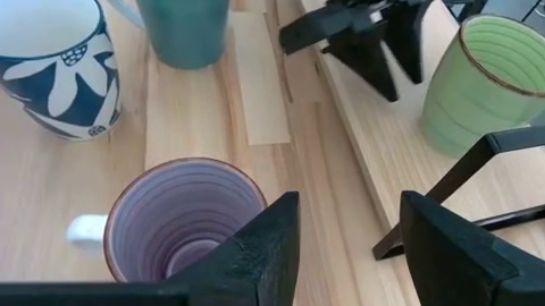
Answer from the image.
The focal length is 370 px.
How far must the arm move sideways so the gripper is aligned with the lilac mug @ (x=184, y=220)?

Left by 10.6 cm

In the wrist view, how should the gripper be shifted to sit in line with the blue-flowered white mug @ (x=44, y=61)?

Left by 19.2 cm and up by 2.1 cm

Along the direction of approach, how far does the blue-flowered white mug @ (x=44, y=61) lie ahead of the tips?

14.6 cm

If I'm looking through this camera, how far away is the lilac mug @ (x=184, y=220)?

25.7 cm

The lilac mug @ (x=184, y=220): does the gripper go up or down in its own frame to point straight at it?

Down

